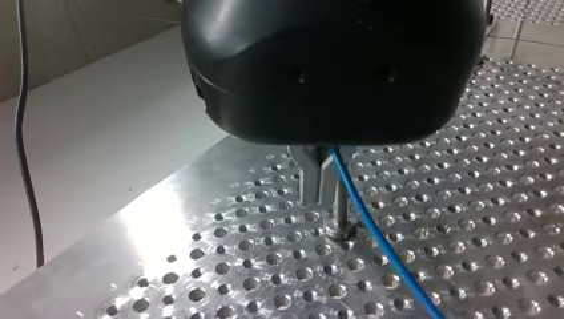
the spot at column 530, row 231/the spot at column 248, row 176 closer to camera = spot at column 530, row 231
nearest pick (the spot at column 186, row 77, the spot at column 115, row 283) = spot at column 115, row 283
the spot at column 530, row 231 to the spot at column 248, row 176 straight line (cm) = 18
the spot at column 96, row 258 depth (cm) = 23
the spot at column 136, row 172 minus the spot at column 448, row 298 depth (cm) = 128
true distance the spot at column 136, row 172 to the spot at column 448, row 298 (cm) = 143
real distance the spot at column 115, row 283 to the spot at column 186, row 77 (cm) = 206
